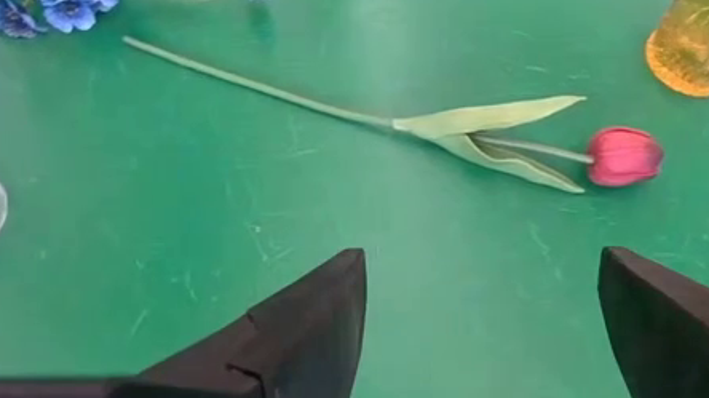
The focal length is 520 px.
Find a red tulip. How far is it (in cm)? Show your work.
Location: (626, 151)
Endpoints: (593, 157), (663, 157)
Size in pixels = 663 - 593 = 70 px
True size ~ 4.2 cm
Depth = focal length * true size / size in pixels = 520 * 4.2 / 70 = 31.2 cm
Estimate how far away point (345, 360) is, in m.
0.086
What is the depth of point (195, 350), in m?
0.063
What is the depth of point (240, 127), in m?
0.302
